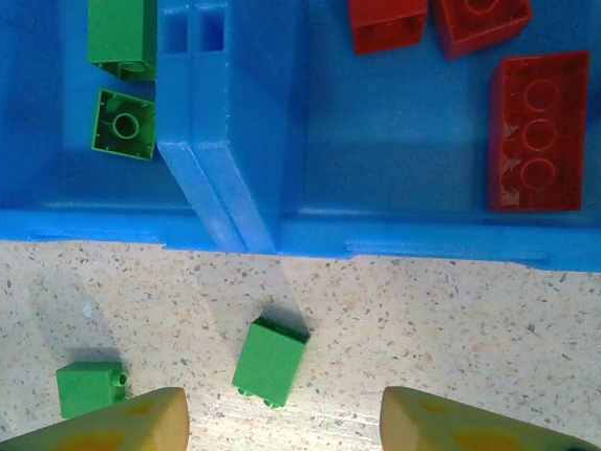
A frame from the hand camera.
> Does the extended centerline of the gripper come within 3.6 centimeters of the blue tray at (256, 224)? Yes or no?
Yes.
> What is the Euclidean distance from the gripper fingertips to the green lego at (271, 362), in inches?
roughly 5.0 inches
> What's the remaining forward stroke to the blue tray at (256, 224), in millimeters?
71 millimeters.
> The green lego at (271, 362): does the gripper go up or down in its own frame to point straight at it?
Down.
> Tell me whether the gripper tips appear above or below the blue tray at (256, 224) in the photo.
Below.
